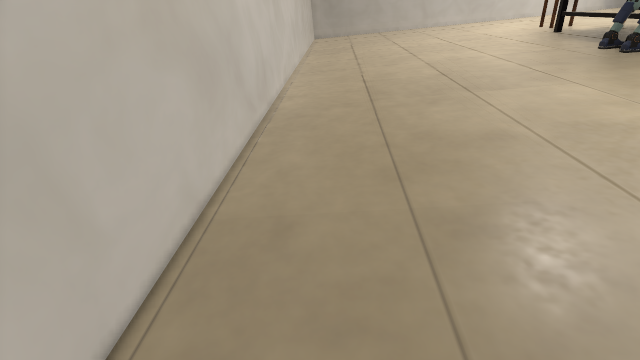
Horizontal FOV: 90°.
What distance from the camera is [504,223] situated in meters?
0.834

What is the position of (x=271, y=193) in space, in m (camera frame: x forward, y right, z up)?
(1.093, -0.165, -0.046)

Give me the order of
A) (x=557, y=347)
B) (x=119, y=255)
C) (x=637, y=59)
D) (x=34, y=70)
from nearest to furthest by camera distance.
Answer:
(x=34, y=70) < (x=557, y=347) < (x=119, y=255) < (x=637, y=59)

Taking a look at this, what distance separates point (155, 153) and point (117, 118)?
0.466 ft

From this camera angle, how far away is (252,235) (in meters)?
0.895

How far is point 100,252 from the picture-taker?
60.5cm

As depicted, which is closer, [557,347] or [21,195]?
[21,195]

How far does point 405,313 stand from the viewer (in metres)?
0.625

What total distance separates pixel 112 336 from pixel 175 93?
62.3cm

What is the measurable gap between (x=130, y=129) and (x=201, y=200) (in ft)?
1.209

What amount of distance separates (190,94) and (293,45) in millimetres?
2614

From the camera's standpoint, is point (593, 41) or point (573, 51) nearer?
point (573, 51)

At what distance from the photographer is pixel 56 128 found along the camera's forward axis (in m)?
0.529

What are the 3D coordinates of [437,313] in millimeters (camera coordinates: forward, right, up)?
(618, 226, -257)

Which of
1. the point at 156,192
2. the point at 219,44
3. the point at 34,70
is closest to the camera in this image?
the point at 34,70

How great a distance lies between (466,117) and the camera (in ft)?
5.123

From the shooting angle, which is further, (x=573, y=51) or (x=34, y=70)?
(x=573, y=51)

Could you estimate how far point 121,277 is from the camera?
0.655 m

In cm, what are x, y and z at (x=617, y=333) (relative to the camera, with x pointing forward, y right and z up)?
(54.9, 50.9, -26.3)

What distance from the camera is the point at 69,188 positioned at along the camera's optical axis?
1.793 feet

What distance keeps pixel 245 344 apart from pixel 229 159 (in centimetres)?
83.6

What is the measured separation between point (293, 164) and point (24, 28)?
0.882 meters

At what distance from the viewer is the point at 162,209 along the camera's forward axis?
814 millimetres
